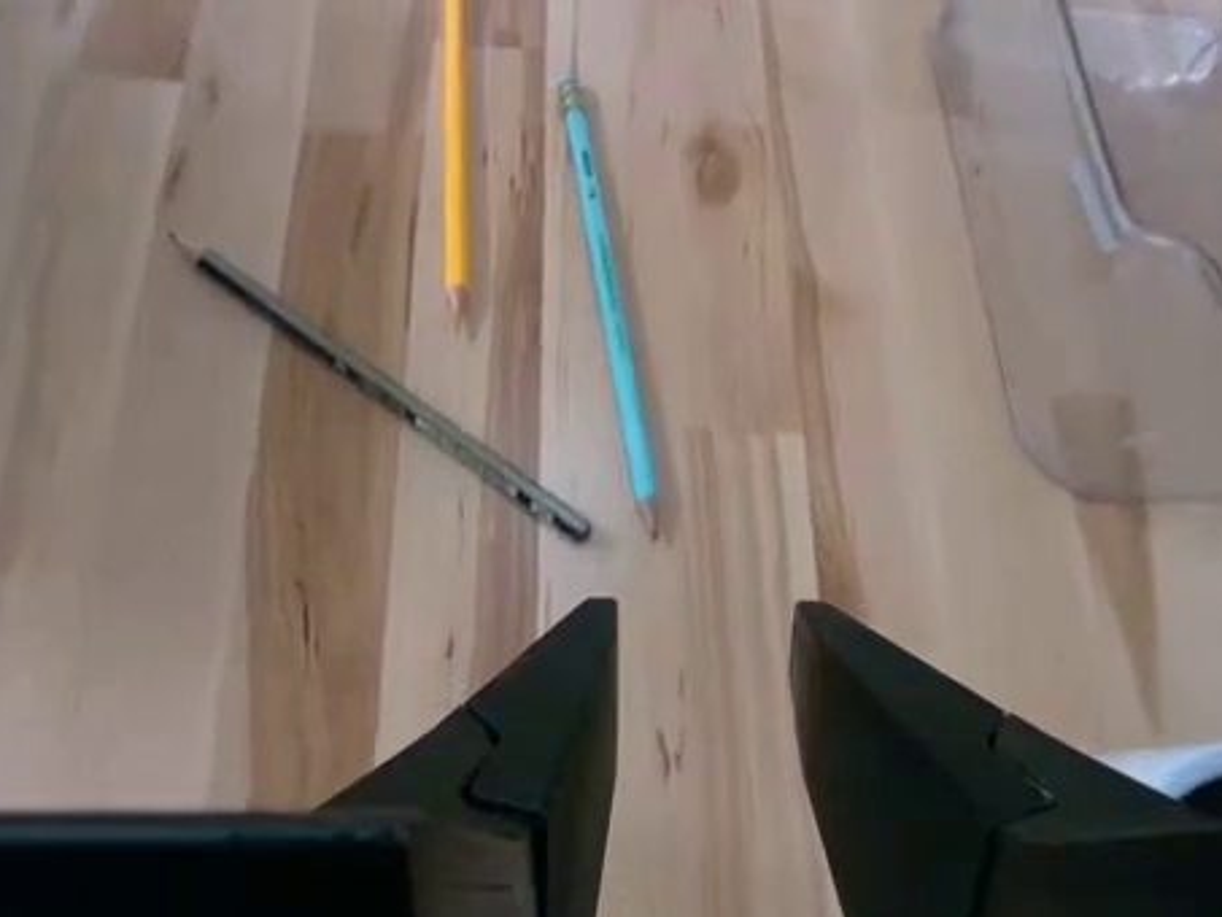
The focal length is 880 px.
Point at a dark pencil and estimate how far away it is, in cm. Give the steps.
Pixel: (500, 473)
Edge pixels: (171, 236), (587, 536)
Span in the image = sqrt((587 - 171)^2 + (536 - 236)^2) = 513 px
Actual span ≈ 17.4 cm
Distance from the camera = focal length * actual span / span in the image = 880 * 17.4 / 513 = 29.8 cm
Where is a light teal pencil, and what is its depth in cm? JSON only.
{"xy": [613, 311], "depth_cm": 30.0}
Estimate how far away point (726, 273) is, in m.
0.315
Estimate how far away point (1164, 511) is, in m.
0.304
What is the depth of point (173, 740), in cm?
24.1
